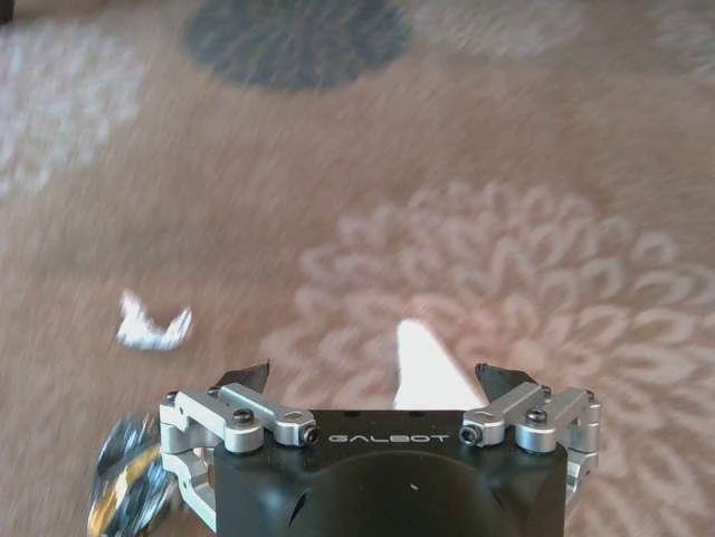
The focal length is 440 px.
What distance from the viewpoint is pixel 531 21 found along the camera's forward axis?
2.333ft

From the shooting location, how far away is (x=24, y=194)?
19.33 inches

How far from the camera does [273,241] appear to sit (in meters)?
0.456

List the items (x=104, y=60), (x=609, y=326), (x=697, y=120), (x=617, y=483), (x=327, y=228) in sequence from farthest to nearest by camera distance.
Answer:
(x=104, y=60) > (x=697, y=120) > (x=327, y=228) > (x=609, y=326) > (x=617, y=483)

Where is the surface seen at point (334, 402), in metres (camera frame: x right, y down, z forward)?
(-0.014, 0.108, 0.362)

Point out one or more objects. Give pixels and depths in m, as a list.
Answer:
- white folded paper [430, 363]: 0.357 m

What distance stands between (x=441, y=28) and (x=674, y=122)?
1.204 feet

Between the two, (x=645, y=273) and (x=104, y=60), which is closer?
(x=645, y=273)

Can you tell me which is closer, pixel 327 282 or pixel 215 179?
pixel 327 282

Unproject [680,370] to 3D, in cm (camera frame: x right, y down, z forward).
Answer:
(28.6, 8.6, 37.5)

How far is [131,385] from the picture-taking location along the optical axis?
1.198 feet

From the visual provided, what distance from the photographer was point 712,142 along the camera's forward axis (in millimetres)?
550

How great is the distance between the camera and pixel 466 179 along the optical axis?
0.513 m

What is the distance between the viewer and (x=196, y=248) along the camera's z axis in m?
0.449

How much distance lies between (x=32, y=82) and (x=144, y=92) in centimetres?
16.6

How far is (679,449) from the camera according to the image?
1.106 ft

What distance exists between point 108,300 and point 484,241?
378 millimetres

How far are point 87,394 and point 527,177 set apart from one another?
1.654 feet
